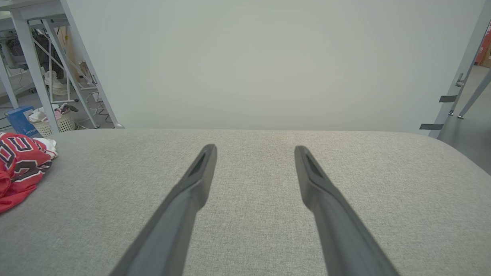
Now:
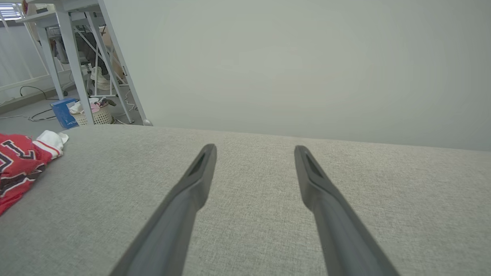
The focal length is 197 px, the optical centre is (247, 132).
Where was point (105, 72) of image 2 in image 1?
[61, 76]
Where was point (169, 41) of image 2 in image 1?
[138, 52]
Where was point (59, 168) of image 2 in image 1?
[60, 165]
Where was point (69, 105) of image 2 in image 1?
[26, 113]
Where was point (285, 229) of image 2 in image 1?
[235, 182]
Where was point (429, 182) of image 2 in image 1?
[325, 150]
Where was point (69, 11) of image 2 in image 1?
[28, 20]
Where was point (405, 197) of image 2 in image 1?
hidden
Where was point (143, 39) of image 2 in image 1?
[113, 50]
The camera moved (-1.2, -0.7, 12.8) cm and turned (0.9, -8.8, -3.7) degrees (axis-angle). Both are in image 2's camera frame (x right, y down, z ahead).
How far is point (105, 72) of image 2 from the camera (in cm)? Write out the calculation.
Match in image 1: (61, 76)
Lens distortion: too large to triangulate
Depth by eye: about 222.4 cm
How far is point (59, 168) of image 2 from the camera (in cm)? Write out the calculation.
Match in image 1: (60, 165)
Lens distortion: too large to triangulate
Depth by eye: about 31.6 cm
